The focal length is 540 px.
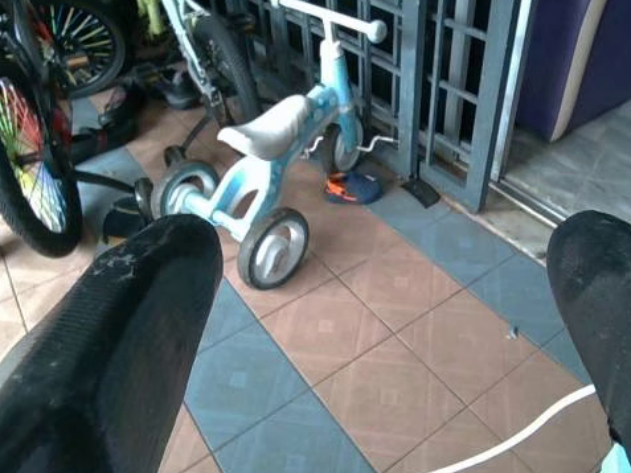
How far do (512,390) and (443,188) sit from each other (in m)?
0.550

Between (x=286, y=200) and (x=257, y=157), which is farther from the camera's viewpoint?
(x=286, y=200)

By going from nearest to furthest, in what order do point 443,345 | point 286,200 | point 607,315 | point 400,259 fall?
point 607,315, point 443,345, point 400,259, point 286,200

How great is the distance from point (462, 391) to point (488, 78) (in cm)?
61.4

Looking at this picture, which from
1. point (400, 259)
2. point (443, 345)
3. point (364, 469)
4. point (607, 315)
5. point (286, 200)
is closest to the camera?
point (607, 315)

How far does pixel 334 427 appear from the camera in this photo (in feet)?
3.095

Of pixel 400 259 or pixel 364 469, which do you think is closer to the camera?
pixel 364 469

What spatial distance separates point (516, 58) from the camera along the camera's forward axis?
3.756ft

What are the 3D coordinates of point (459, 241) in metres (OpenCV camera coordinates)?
(0.336, 0.011, 1.226)

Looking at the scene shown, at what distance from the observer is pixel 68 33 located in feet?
5.469

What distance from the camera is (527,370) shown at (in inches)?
38.43

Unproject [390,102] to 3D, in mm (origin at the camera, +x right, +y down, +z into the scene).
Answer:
(200, -354, 1388)

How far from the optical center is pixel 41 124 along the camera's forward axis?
1.209 meters

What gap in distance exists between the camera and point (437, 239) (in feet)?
4.057

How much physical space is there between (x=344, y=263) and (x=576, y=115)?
0.785 metres

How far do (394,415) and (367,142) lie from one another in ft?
2.491

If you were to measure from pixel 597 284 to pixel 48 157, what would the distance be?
1.279 meters

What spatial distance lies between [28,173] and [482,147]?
1002 millimetres

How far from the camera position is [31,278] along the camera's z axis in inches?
49.71

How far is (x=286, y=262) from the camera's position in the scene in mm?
1153

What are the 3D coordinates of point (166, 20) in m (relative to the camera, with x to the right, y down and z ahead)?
(-0.505, -0.734, 1.820)

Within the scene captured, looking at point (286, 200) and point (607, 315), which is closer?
point (607, 315)

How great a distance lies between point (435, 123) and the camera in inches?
49.76
